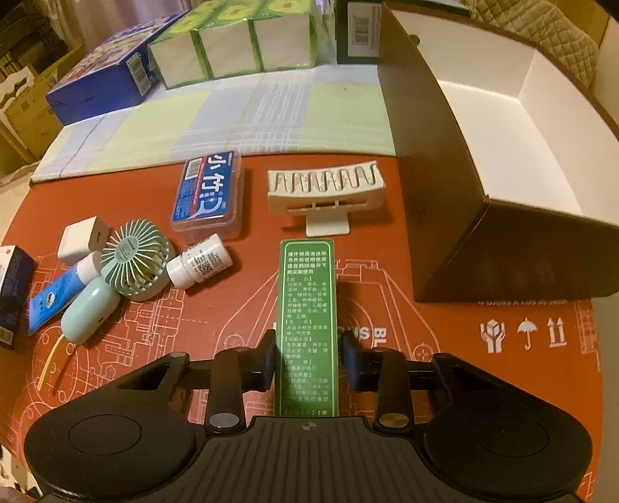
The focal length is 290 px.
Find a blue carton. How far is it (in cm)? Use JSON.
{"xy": [117, 76], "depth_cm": 30.0}
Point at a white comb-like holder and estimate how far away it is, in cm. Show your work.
Position in the image: (325, 194)
Edges: (268, 205), (384, 195)
Apparent span = sqrt((384 - 268)^2 + (205 - 195)^2) = 116 px
Real span ≈ 8.4 cm
Distance from the camera = focal length * real span / apparent span = 290 * 8.4 / 116 = 21.0 cm
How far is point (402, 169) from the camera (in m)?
0.238
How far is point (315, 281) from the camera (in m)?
0.138
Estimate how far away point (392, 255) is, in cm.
21.9
